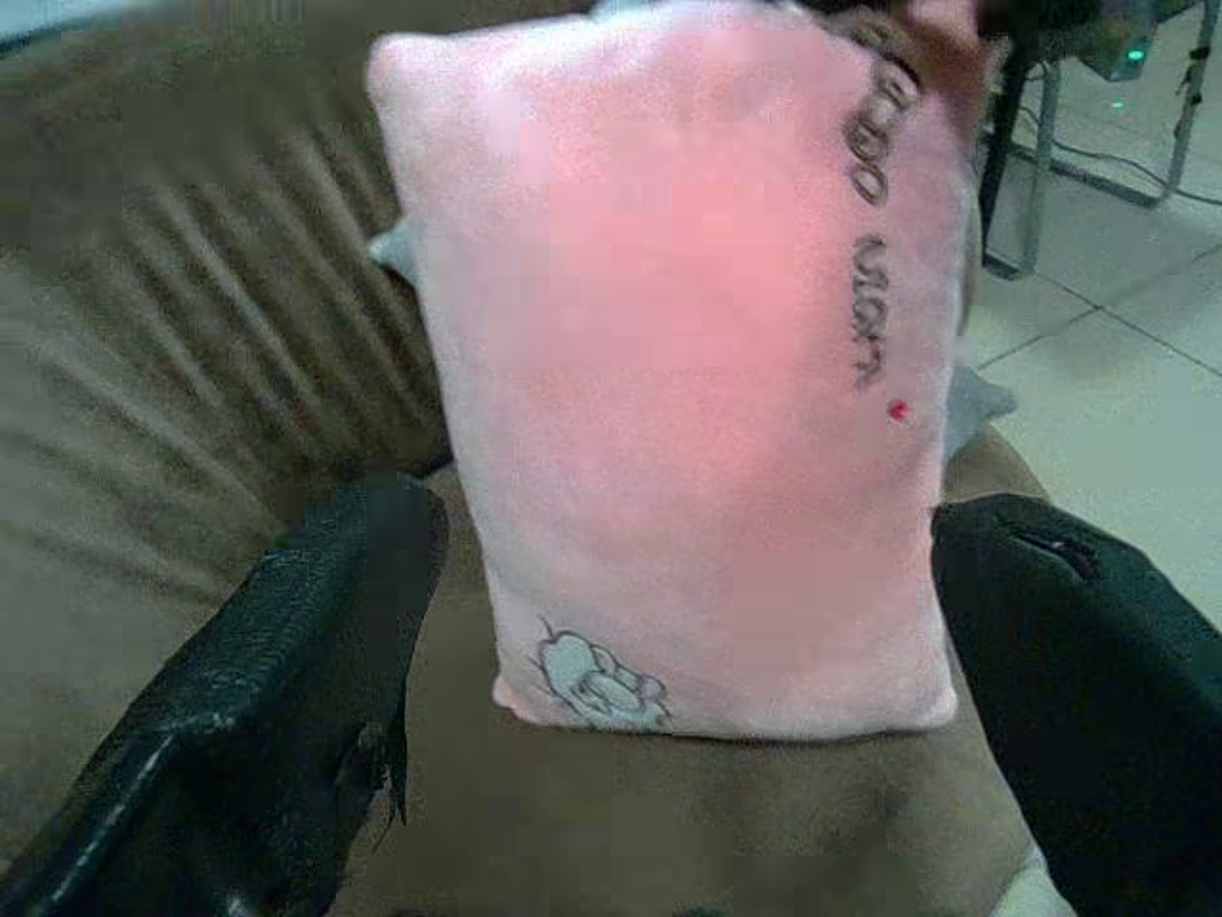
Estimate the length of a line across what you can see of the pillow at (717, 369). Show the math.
Physical span ≈ 23.4 cm
Edges: (440, 369), (949, 369)
Apparent span = 949 - 440 = 509 px
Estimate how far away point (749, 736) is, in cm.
44.1
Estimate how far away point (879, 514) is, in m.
0.357
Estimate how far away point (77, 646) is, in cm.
43.4
